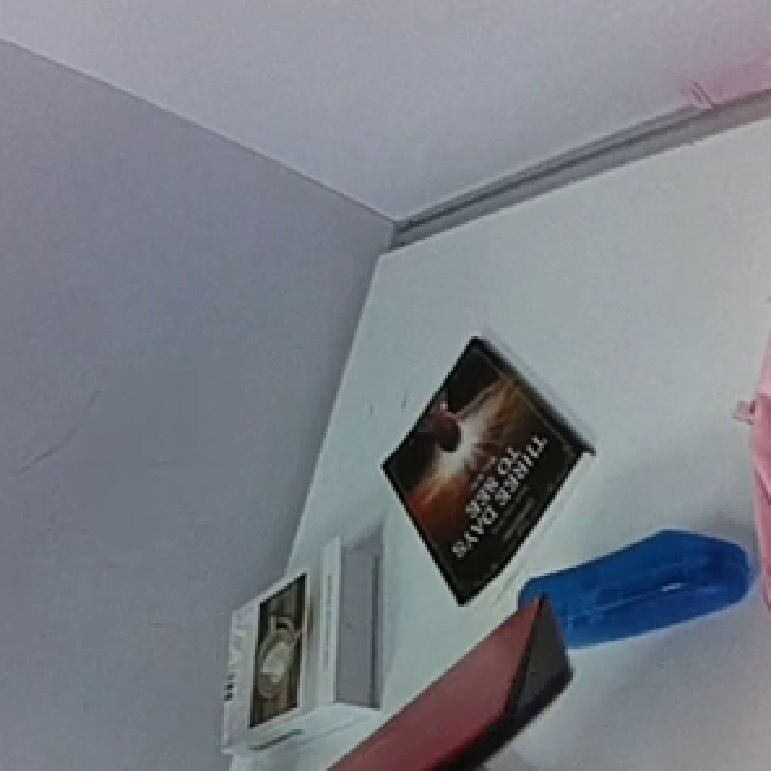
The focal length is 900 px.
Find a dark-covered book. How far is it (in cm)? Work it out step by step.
Position in the image: (483, 464)
Endpoints: (424, 543), (535, 388)
Span in pixels = sqrt((535 - 424)^2 + (543 - 388)^2) = 191 px
Physical span: about 15.0 cm
Distance from the camera = focal length * physical span / span in pixels = 900 * 15.0 / 191 = 70.7 cm
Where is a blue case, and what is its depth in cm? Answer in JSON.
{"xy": [639, 582], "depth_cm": 47.2}
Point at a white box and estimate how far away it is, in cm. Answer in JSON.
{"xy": [306, 647], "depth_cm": 78.3}
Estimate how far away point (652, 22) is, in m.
0.56
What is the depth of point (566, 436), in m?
0.63
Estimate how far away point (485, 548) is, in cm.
65.9
